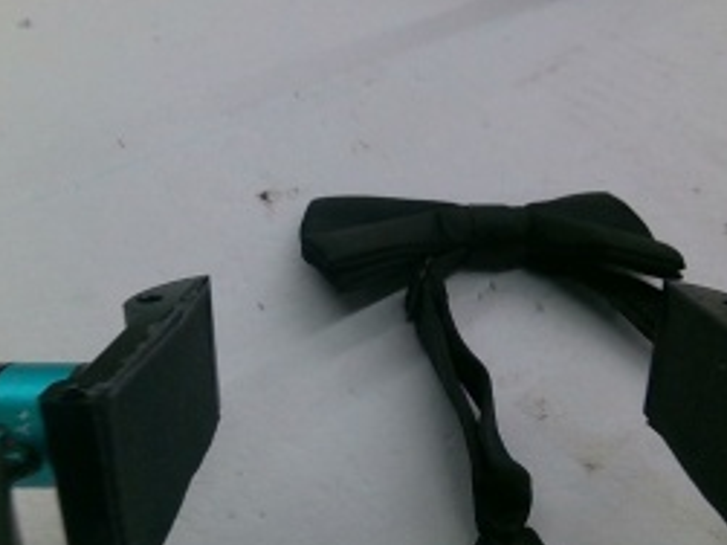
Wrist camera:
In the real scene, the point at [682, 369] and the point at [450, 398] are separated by 6.4 cm, point to point.
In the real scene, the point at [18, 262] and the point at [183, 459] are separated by 11.9 cm, point to point.
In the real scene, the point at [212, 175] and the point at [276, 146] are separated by 2.5 cm, point to point.
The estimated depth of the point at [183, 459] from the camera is 8.6 cm.
